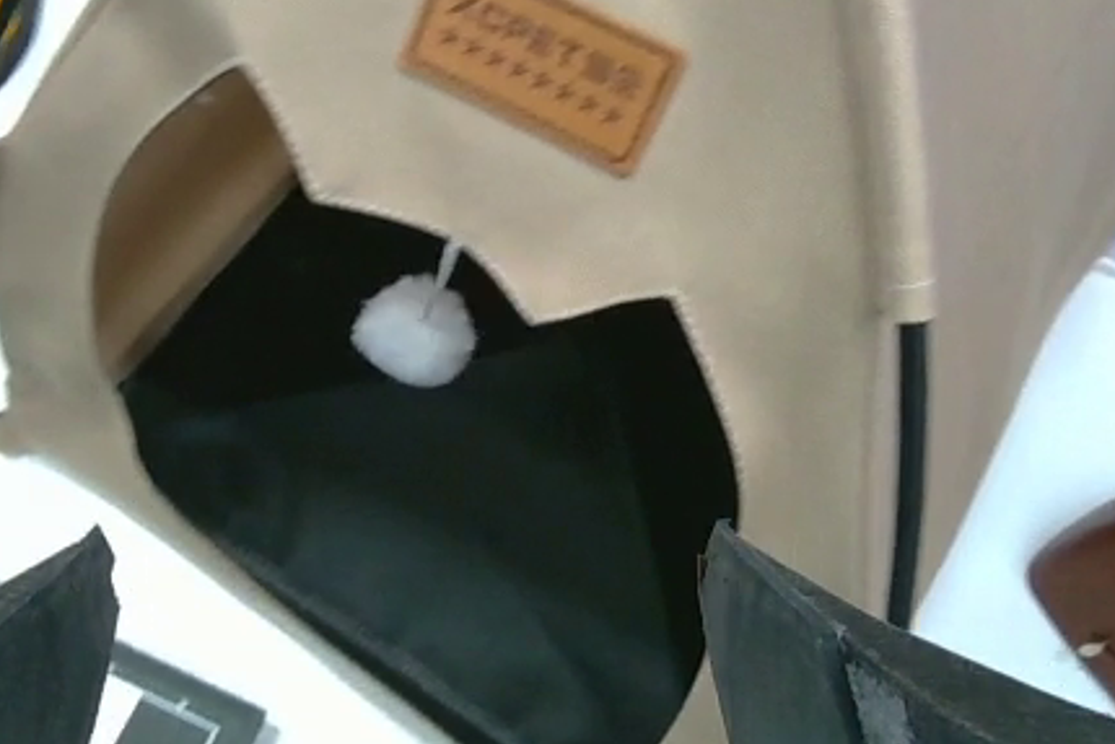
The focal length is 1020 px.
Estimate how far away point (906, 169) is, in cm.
19.8
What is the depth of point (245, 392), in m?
0.496
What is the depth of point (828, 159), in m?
0.213
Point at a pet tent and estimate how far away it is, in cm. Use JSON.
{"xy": [755, 190], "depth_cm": 22.4}
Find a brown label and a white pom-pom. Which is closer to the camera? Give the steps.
Brown label: pixel (545, 60), depth ≈ 24.1 cm
White pom-pom: pixel (413, 333), depth ≈ 35.9 cm
Compare the depths: 24.1 < 35.9
Answer: brown label
